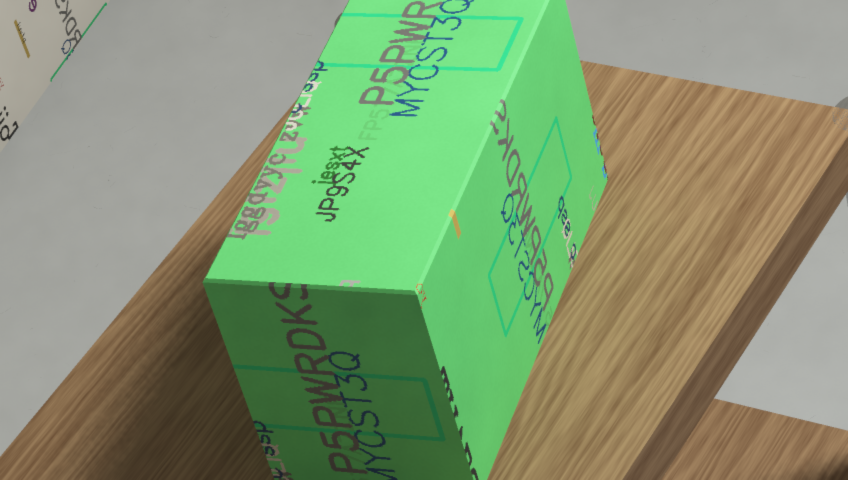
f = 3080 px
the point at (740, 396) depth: 165.3 centimeters
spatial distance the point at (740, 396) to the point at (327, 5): 48.4 centimeters
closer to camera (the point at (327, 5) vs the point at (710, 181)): the point at (710, 181)
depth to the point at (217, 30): 201.2 centimeters
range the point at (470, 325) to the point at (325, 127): 6.9 centimeters
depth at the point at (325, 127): 82.4 centimeters
